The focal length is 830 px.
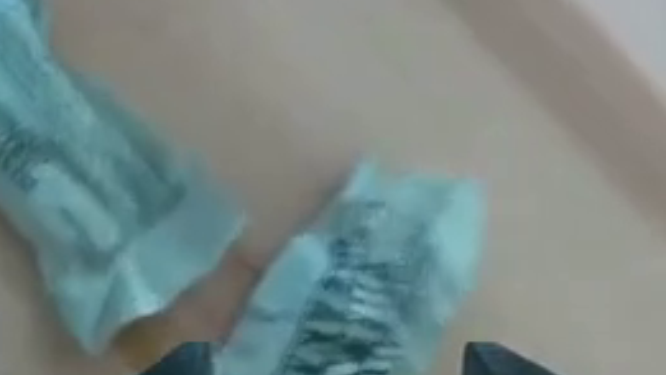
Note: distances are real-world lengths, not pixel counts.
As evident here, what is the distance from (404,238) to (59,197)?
5.1 cm

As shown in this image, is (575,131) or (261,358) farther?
(575,131)

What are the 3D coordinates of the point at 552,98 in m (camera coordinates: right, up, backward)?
(0.038, 0.015, -0.149)

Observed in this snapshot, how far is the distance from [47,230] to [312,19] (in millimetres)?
56

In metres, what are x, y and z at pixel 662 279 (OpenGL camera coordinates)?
(0.056, -0.016, -0.145)

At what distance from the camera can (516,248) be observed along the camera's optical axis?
140 mm

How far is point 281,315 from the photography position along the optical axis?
0.122m

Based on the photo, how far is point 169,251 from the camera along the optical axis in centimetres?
12.0

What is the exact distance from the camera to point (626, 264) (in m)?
0.144

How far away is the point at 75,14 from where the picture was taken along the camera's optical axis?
0.432 ft

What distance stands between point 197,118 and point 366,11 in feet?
0.114

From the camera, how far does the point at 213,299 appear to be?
0.126 meters

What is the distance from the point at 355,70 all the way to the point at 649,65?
0.055 m

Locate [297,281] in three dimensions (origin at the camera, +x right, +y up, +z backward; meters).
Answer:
(-0.005, -0.014, -0.124)

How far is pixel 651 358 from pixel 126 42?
0.331 ft

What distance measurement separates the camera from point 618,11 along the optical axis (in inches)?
6.15

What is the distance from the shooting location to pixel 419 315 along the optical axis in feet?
0.413

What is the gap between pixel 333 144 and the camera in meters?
0.137

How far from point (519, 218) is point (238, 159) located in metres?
0.048

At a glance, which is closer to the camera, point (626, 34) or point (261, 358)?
point (261, 358)

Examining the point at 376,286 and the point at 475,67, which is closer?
the point at 376,286
